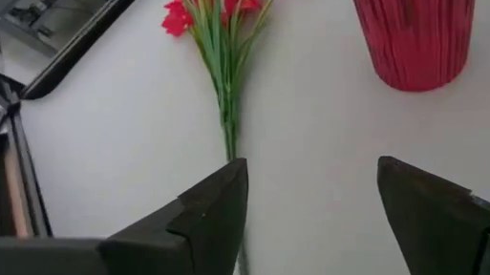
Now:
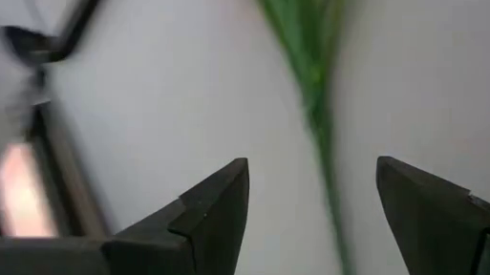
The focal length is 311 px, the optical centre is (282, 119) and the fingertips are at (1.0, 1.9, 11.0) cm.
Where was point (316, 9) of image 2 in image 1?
[234, 53]
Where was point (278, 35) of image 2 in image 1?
[208, 70]
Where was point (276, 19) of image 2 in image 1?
[207, 59]
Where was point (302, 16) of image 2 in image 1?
[225, 58]
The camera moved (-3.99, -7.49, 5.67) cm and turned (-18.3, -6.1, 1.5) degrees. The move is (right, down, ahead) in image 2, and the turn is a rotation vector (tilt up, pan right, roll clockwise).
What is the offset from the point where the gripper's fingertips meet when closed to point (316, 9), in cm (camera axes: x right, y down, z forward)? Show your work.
Match in image 1: (234, 53)
Lens distortion: small
With the camera's turn undone = (234, 53) rotated by (18.3, 6.1, -1.5) degrees = (260, -60)
Shift in y = -60 - 9 = -69 px
Pixels from centre = -60 - 119 = -179 px
Depth = (focal length * move down - pixels from centre * move ahead) / shift = (311 * (-7.49) - (-179) * 5.67) / (-69) = (-2329.39 - (-1014.93)) / (-69) = -1314.46 / (-69) = 19.1 cm
Right of the camera = (x - centre x) * depth / focal length = (316 - 282) * 19.1 / 311 = 2.1 cm
Down from the camera = (y - centre y) * depth / focal length = (9 - 119) * 19.1 / 311 = -6.8 cm
Offset = (right, down, depth) - fingertips = (2.1, -6.8, 19.1) - (1.0, 1.9, 11.0) = (1.1, -8.7, 8.1) cm
Between the fingers? no
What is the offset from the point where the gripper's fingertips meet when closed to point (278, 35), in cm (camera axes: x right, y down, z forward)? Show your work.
Match in image 1: (208, 70)
Lens distortion: small
With the camera's turn undone = (208, 70) rotated by (18.3, 6.1, -1.5) degrees = (234, -37)
Shift in y = -37 - 35 = -72 px
Pixels from centre = -37 - 119 = -156 px
Depth = (focal length * move down - pixels from centre * move ahead) / shift = (311 * (-7.49) - (-156) * 5.67) / (-72) = (-2329.39 - (-884.52)) / (-72) = -1444.87 / (-72) = 20.1 cm
Right of the camera = (x - centre x) * depth / focal length = (278 - 282) * 20.1 / 311 = -0.3 cm
Down from the camera = (y - centre y) * depth / focal length = (35 - 119) * 20.1 / 311 = -5.4 cm
Offset = (right, down, depth) - fingertips = (-0.3, -5.4, 20.1) - (1.0, 1.9, 11.0) = (-1.3, -7.3, 9.1) cm
Between the fingers? no
